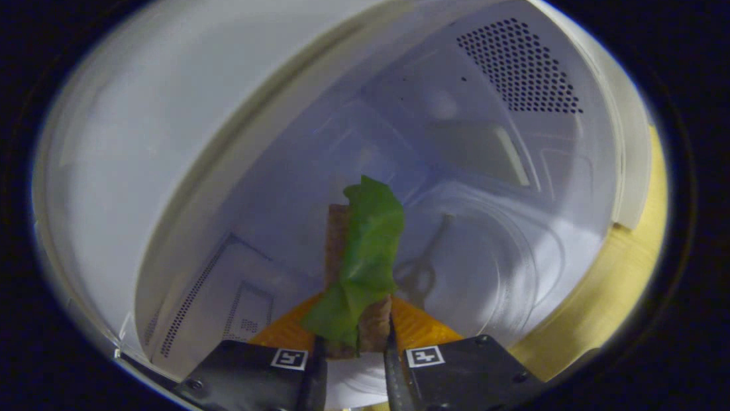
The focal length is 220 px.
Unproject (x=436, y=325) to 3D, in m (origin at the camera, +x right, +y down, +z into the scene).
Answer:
(0.037, 0.068, 0.086)

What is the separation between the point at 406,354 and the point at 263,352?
0.181 feet

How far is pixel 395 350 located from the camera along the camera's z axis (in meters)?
0.070

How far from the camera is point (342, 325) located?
8.5cm

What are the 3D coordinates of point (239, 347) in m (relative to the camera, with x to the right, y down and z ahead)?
(-0.049, 0.066, 0.055)

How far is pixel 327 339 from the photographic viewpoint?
81 millimetres

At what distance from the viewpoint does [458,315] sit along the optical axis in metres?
0.140

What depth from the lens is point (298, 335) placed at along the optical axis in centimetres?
7.8

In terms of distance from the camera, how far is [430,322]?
90 mm

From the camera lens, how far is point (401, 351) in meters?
0.066

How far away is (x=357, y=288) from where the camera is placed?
0.321ft

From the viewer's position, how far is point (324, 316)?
0.291 feet

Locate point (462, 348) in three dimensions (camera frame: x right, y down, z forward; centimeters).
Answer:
(4.0, 6.4, 5.9)
